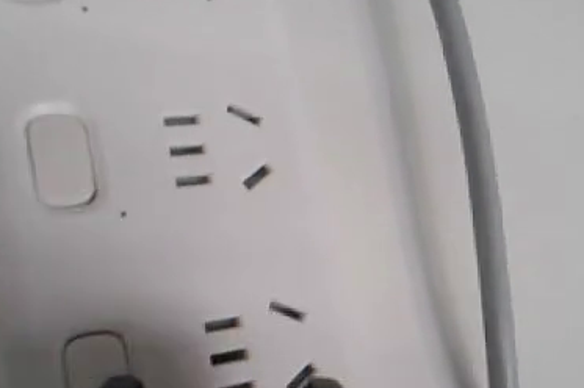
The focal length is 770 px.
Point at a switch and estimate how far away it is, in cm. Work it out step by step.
Position in the image: (88, 359)
Edge pixels: (63, 376), (129, 361)
Apparent span = √((129 − 63)² + (376 − 361)²) = 68 px
Physical span ≈ 1.2 cm
Distance = focal length × physical span / apparent span = 770 × 1.2 / 68 = 13.6 cm
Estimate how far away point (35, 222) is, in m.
0.141
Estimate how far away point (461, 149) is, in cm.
21.7
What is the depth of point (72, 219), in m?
0.144
